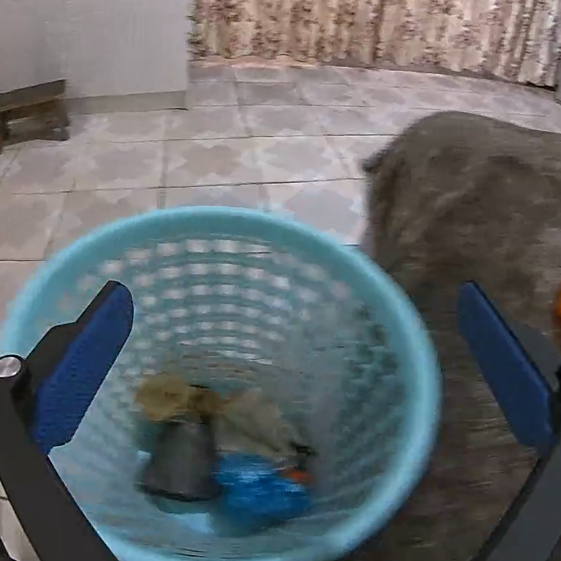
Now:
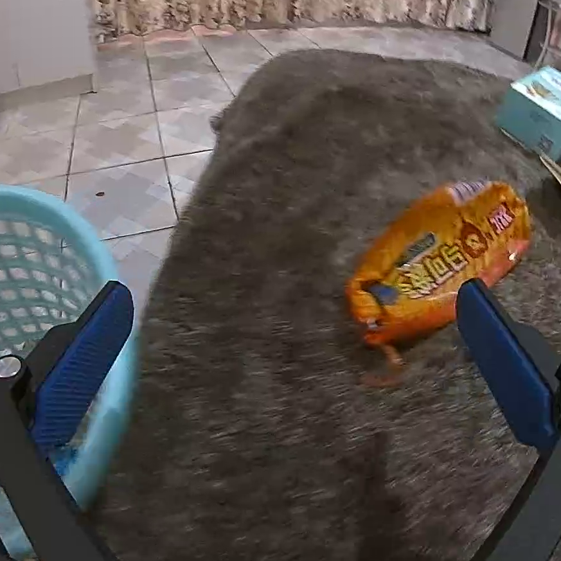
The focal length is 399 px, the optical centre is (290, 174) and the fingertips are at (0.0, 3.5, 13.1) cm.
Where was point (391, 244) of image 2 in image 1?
out of view
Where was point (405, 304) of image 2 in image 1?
out of view
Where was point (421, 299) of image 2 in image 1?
out of view
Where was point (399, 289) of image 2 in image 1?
out of view
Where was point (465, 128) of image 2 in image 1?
out of view
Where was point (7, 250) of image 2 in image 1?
[221, 270]
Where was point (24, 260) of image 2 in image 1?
[238, 278]
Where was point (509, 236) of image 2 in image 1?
out of view
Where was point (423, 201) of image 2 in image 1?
out of view
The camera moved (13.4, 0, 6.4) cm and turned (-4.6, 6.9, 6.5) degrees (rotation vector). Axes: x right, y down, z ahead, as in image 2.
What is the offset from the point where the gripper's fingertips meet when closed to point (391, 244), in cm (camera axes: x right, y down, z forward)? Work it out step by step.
Match in image 1: out of view, so can't triangulate
Depth by eye ≈ 19.2 cm
Right of the camera ≈ 5.0 cm
Down from the camera ≈ 3.5 cm
From the fingertips = (right, down, depth) - fingertips = (5.0, 3.5, 19.2) - (0.0, 3.5, 13.1) = (5.0, 0.0, 6.1) cm
If I closed now, would that point be between the fingertips? no
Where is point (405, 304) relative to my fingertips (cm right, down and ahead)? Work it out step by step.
Match in image 1: out of view, so can't triangulate
Depth by eye ≈ 16.6 cm
Right of the camera ≈ 5.1 cm
Down from the camera ≈ 5.8 cm
From the fingertips = (right, down, depth) - fingertips = (5.1, 5.8, 16.6) - (0.0, 3.5, 13.1) = (5.1, 2.3, 3.5) cm
If I closed now, would that point be between the fingertips? no
